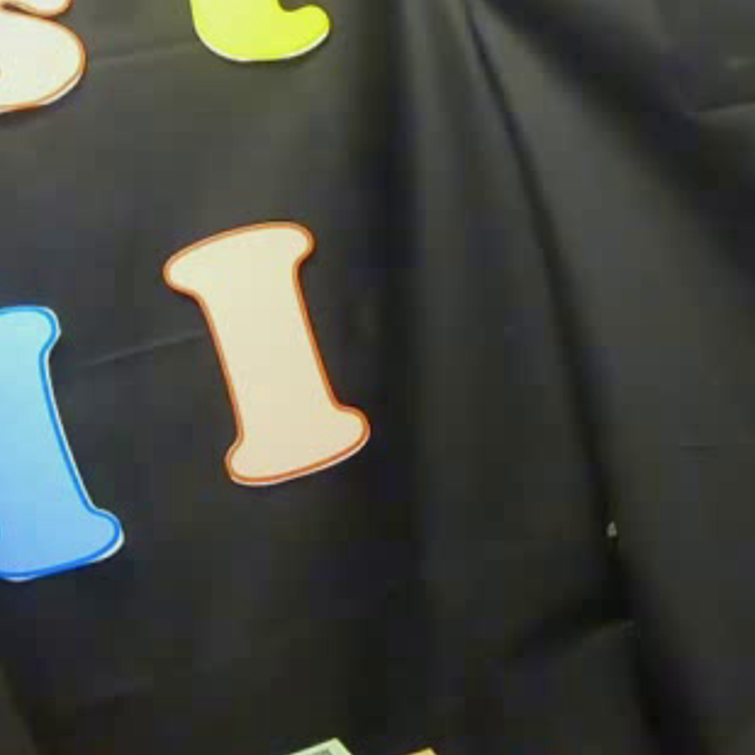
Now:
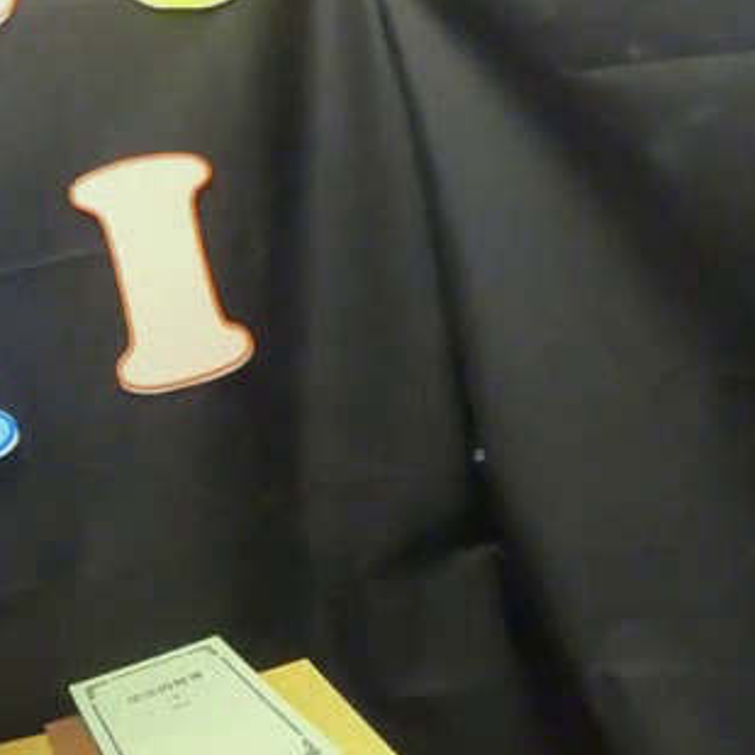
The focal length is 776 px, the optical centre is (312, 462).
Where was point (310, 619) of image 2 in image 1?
[436, 710]
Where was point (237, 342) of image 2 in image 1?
[352, 426]
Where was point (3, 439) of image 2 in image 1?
[108, 539]
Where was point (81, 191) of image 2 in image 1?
[176, 270]
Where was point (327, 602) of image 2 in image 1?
[454, 692]
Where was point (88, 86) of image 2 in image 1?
[173, 151]
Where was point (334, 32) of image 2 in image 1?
[432, 77]
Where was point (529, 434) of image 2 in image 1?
[667, 512]
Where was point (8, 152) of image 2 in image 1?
[93, 229]
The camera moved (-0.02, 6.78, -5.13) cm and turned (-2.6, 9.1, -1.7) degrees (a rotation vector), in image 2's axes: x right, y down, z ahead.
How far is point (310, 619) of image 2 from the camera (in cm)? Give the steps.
In image 1: (436, 710)
Lens distortion: too large to triangulate
Depth by eye ~ 98.6 cm
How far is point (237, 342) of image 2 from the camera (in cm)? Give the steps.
In image 1: (352, 426)
Lens distortion: too large to triangulate
Depth by eye ~ 89.5 cm
